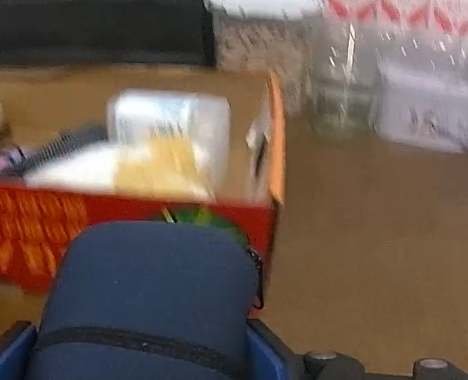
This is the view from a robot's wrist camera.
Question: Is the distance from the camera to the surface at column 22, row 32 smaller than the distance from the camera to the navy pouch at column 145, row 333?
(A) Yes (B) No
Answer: B

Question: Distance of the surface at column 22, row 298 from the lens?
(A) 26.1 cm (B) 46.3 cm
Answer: A

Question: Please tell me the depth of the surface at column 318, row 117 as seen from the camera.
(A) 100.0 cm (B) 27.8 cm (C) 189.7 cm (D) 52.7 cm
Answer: D

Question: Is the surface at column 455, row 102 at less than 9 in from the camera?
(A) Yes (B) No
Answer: B

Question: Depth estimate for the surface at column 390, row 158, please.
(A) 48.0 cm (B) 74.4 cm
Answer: A

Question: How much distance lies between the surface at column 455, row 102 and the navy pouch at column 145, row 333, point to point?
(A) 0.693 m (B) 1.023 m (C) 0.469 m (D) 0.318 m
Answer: C

